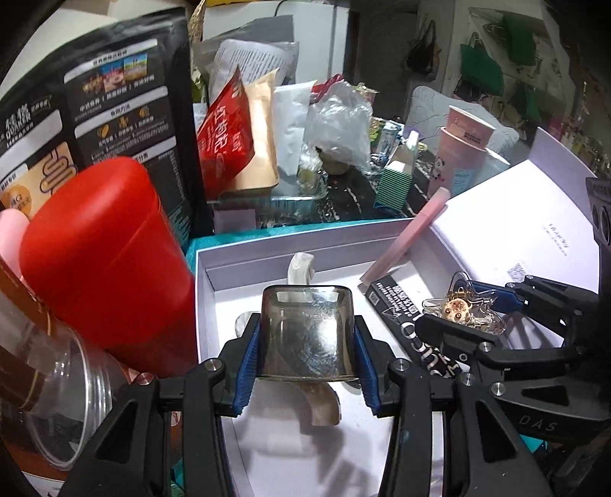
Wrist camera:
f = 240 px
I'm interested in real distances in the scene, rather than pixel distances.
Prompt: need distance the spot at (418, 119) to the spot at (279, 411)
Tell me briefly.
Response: Estimated: 34.1 inches.

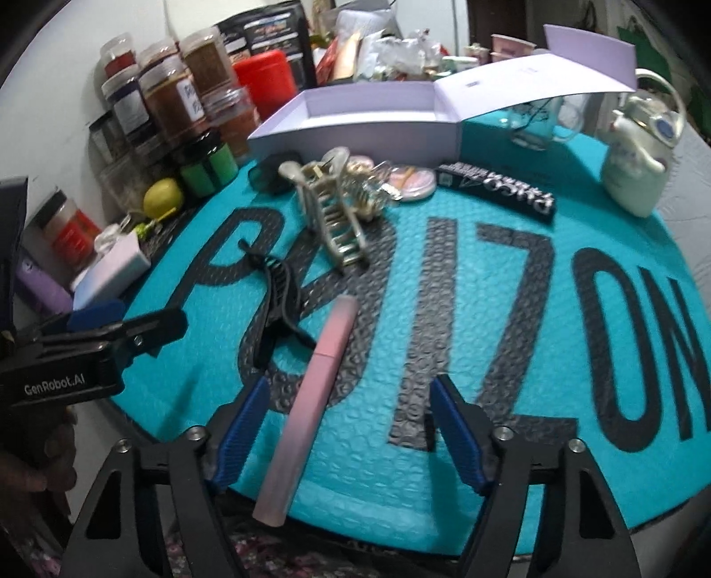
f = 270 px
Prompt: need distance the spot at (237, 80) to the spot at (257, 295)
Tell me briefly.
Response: Estimated: 13.3 inches.

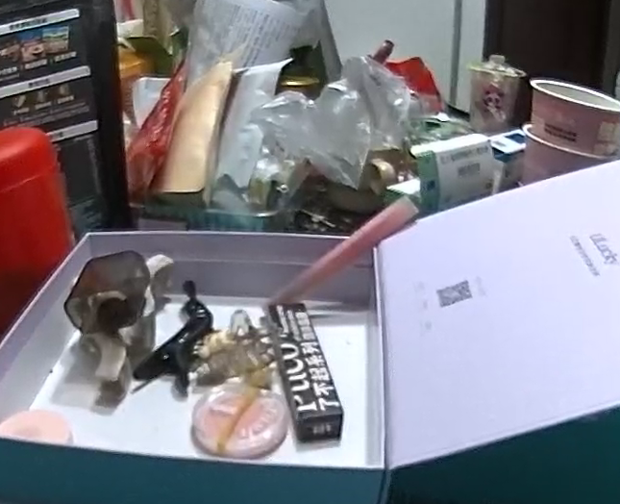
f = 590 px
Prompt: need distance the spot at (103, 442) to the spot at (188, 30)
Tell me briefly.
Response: Estimated: 21.7 inches.

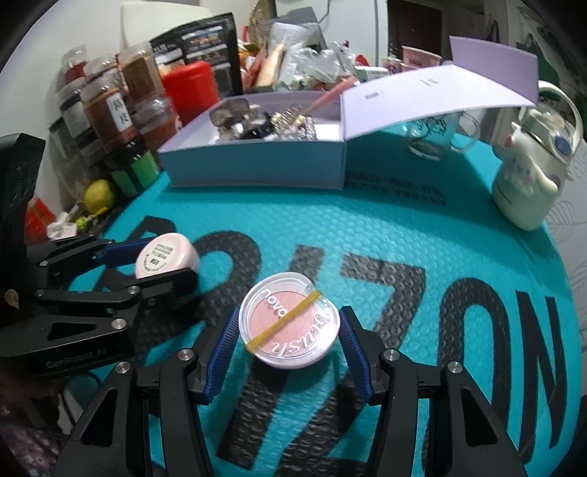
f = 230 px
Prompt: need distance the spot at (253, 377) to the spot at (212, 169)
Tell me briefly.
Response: Estimated: 8.6 inches.

